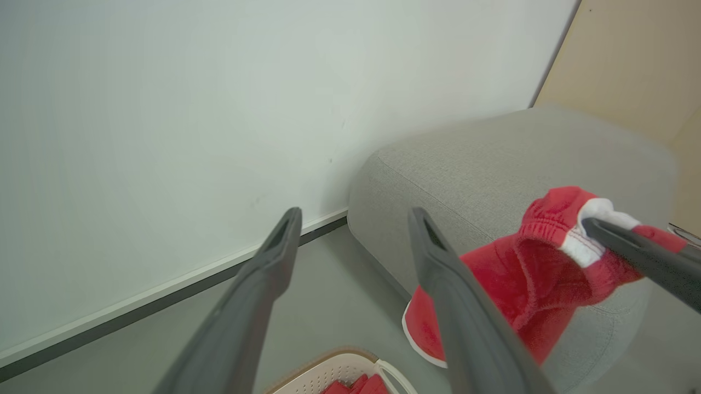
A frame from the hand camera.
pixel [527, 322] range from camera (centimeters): 20.4
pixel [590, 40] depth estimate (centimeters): 104.9
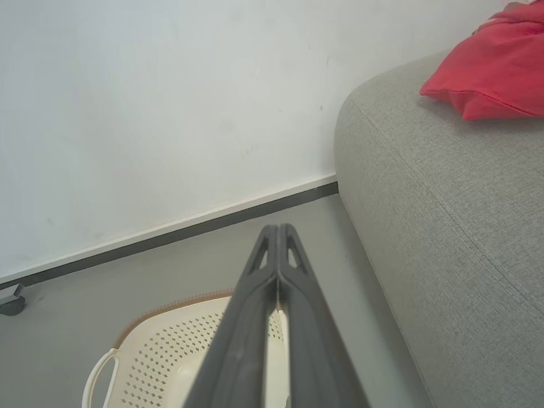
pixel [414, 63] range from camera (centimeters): 45.6
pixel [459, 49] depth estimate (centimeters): 30.1
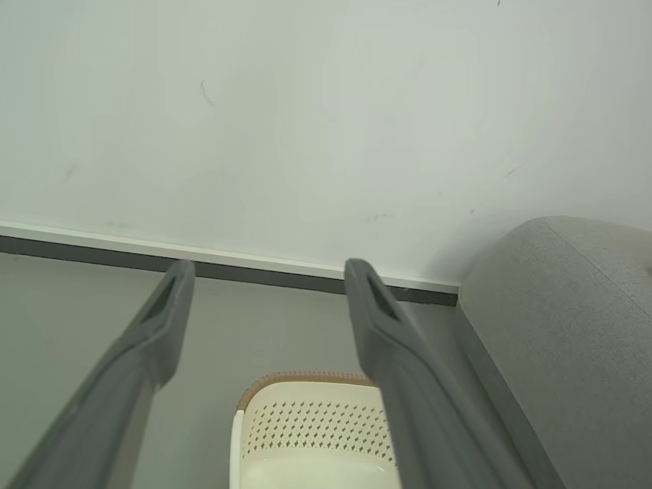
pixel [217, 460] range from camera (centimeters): 49.4
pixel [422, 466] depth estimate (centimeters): 7.1
